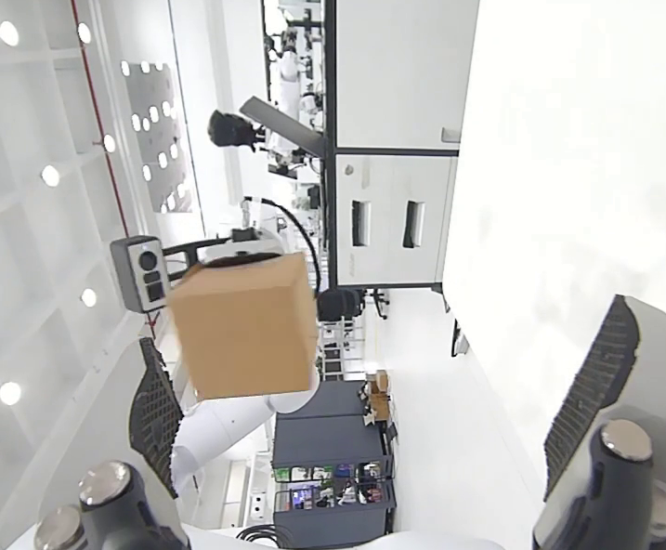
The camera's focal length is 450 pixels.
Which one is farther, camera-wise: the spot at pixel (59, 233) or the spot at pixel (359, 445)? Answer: The spot at pixel (59, 233)
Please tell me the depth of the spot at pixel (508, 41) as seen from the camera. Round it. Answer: 0.6 m
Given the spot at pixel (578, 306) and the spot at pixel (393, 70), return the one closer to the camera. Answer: The spot at pixel (578, 306)
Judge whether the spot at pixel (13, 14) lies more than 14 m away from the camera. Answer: No
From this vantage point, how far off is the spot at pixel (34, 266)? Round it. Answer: 6.0 m
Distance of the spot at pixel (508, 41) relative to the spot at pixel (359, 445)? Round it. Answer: 5.6 m
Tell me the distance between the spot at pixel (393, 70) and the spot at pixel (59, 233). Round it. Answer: 6.9 m
